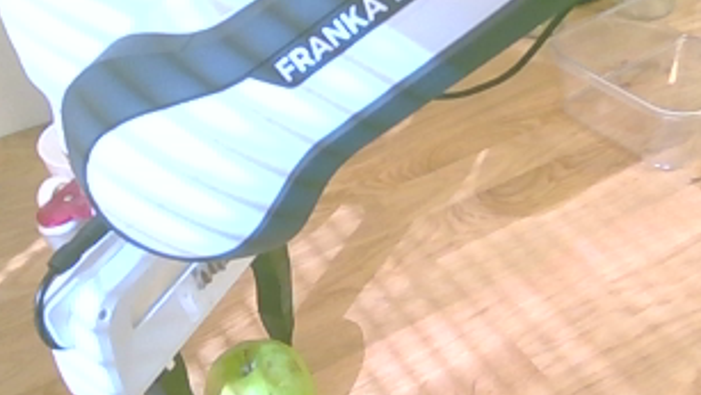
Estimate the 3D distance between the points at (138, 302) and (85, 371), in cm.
4.2
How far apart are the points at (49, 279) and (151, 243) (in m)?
0.12
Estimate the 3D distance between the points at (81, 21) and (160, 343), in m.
0.19
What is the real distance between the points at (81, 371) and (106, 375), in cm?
1.3
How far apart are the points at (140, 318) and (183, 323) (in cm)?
3.6
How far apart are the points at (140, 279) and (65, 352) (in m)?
0.05
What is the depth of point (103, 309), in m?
0.44
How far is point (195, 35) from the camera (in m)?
0.32
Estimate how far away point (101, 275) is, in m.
0.45
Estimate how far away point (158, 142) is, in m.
0.31
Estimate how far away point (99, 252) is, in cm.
45.4
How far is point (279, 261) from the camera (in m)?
0.59
